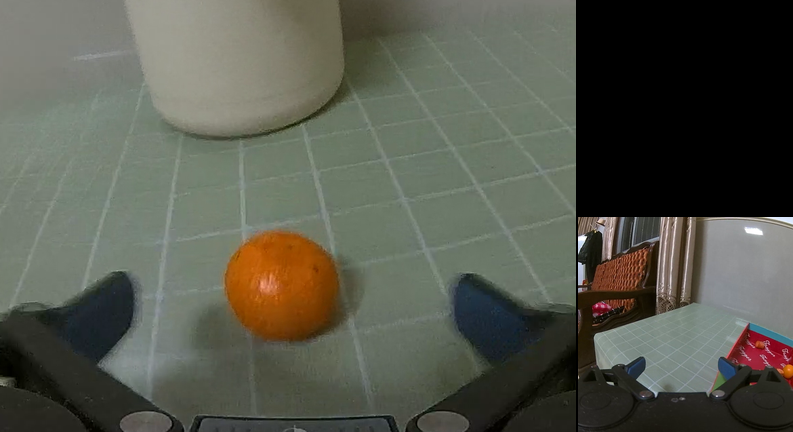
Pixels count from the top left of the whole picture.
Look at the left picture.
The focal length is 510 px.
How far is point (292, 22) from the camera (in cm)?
26.7
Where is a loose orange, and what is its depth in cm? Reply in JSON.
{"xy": [282, 285], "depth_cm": 15.7}
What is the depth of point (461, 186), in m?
0.231
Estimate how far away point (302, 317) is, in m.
0.157
